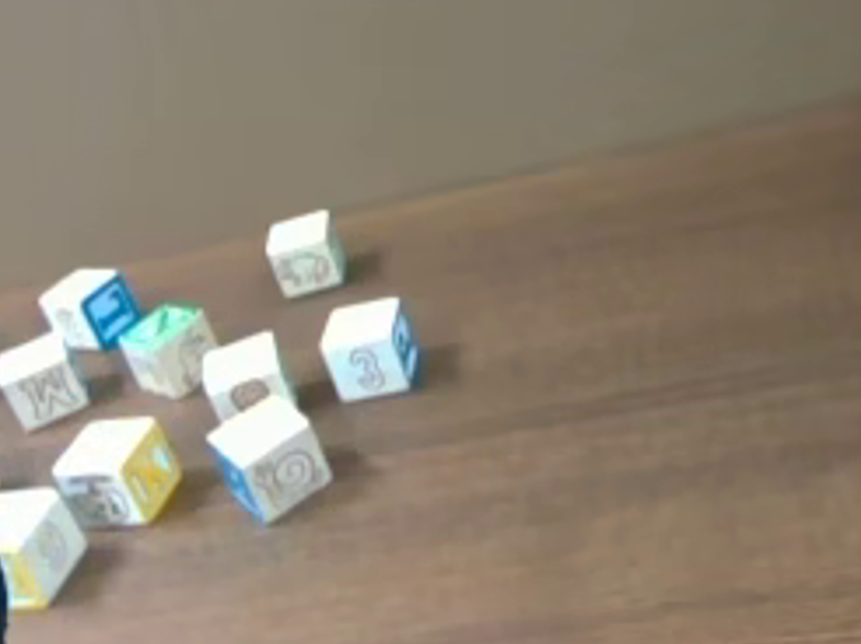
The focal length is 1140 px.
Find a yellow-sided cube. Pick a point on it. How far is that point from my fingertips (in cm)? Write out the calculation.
Where the fingertips would meet: pixel (546, 603), depth ~ 9.5 cm
Yellow-sided cube: pixel (120, 463), depth ~ 41.9 cm
Forward = object depth - fingertip depth = 41.9 - 9.5 = 32.4 cm
Right of the fingertips ~ -15.8 cm
Down from the fingertips ~ 6.8 cm
Total distance = sqrt(forward**2 + right**2 + down**2) = sqrt(32.4**2 + (-15.8)**2 + 6.8**2) = 36.7 cm
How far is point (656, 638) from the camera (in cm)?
32.1
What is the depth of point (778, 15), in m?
0.601
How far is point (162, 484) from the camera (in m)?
0.435
